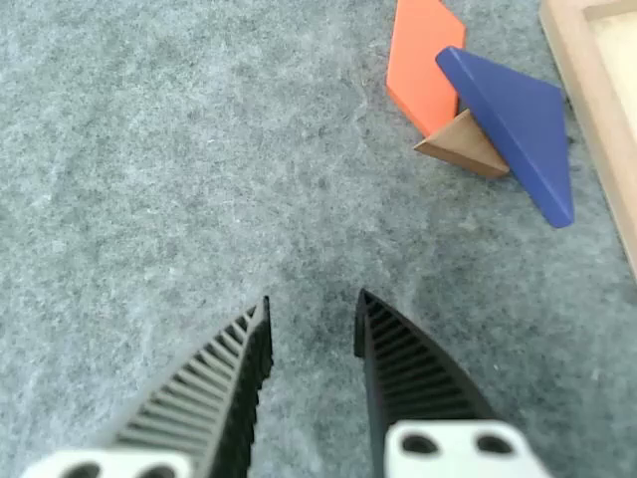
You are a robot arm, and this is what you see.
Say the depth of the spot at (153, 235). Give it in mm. ~155 mm
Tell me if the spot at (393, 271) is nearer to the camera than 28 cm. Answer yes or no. yes
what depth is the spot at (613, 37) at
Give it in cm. ~14.7 cm
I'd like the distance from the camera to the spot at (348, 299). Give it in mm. ~146 mm
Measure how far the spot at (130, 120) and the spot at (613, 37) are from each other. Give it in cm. ~16.5 cm
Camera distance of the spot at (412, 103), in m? ~0.152 m
